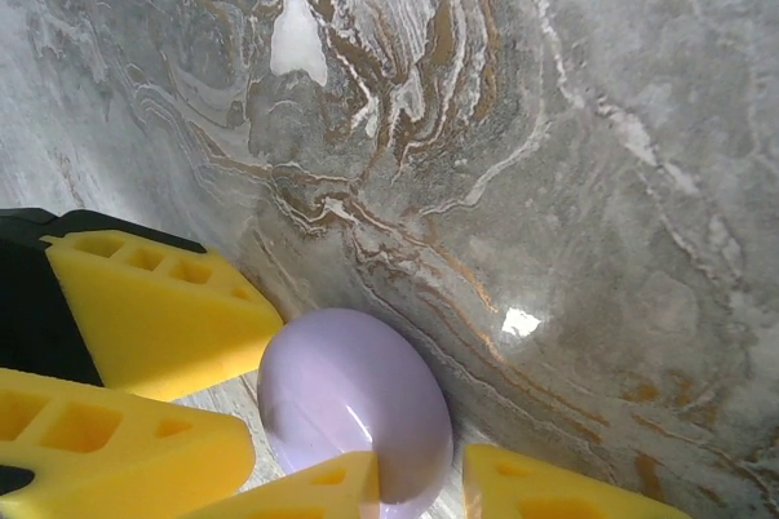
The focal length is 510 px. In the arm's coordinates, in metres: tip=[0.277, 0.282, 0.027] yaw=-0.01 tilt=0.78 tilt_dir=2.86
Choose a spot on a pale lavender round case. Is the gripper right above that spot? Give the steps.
Pale lavender round case: at (345, 387)
Where the gripper would land: (420, 470)
Gap right in the image ≈ -0.013 m
Gap up in the image ≈ 0.015 m
Image right, in the arm's axes = (cos(yaw), sin(yaw)) = (cos(-0.01), sin(-0.01)) = (1.000, -0.010)
Image up, in the arm's axes = (-sin(yaw), cos(yaw)) = (0.010, 1.000)
Move = gap right * image right + gap up * image up = -0.013 * (1.000, -0.010) + 0.015 * (0.010, 1.000) = (-0.013, 0.015) m
Target = tip + move = (0.277, 0.282) + (-0.013, 0.015) = (0.264, 0.297) m
Length of the move = sqrt((-0.013)^2 + 0.015^2) = 0.01985 m
Lined up (within 0.02 m)? 0.01985 < 0.02, so yes
